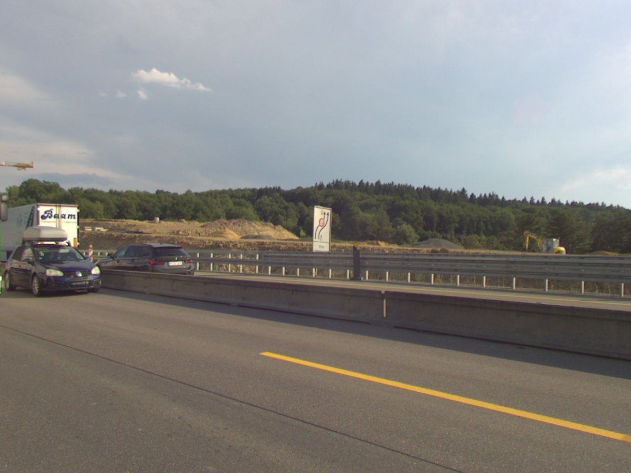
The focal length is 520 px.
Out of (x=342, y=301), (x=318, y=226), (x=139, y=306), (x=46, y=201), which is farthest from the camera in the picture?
(x=46, y=201)

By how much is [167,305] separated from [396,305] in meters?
6.00

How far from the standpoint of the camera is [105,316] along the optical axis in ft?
33.5

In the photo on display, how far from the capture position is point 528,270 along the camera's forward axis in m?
16.6

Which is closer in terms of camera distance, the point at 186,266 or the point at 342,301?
the point at 342,301

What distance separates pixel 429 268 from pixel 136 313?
457 inches

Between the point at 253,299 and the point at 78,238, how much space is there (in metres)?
24.2

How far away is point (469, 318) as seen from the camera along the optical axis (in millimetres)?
7848

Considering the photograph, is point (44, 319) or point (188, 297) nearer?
point (44, 319)

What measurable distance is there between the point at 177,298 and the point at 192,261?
6.02ft

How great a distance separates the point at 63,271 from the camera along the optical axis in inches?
567

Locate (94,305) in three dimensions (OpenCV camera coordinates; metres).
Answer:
(-5.30, 1.60, 12.09)

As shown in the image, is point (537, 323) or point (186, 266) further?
point (186, 266)

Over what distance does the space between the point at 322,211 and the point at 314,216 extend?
0.78 metres

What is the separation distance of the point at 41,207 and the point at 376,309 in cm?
2787

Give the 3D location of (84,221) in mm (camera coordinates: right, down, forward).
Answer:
(-14480, -916, 31469)

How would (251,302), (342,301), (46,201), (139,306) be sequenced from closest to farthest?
1. (342,301)
2. (251,302)
3. (139,306)
4. (46,201)

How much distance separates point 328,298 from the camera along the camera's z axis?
986 cm

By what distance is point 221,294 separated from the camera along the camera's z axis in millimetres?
12130

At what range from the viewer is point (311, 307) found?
10114mm

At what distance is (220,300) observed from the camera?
12.0 m

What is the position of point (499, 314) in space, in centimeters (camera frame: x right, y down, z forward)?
(261, 108, 758)

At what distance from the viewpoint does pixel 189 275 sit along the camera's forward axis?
15.0 metres
